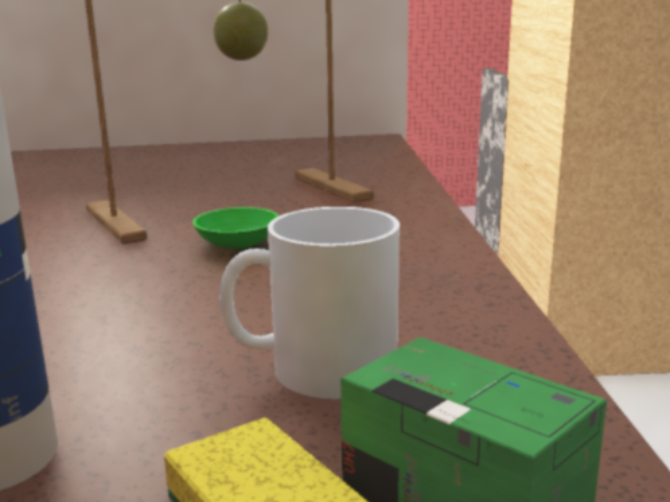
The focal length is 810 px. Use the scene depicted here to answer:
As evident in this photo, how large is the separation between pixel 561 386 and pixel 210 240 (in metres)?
0.51

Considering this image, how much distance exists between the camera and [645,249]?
2353 mm

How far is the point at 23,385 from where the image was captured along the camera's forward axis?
0.45 metres

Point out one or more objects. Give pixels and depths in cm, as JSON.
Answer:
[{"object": "ball", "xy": [240, 31], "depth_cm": 94.5}, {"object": "mug", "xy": [324, 295], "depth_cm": 53.1}, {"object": "box", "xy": [472, 455], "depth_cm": 37.9}]

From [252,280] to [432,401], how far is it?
396 mm

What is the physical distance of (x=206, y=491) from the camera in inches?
15.93

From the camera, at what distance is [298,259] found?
1.737 feet

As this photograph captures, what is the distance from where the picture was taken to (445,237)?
890 mm

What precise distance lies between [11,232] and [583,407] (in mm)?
311

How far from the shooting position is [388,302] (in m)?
0.55

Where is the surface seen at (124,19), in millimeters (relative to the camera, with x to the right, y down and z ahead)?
(-353, -388, 1357)

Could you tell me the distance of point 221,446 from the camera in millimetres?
445

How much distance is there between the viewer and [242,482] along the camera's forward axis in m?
0.41

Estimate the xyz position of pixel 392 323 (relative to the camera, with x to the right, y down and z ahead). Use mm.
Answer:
(39, 50, 563)
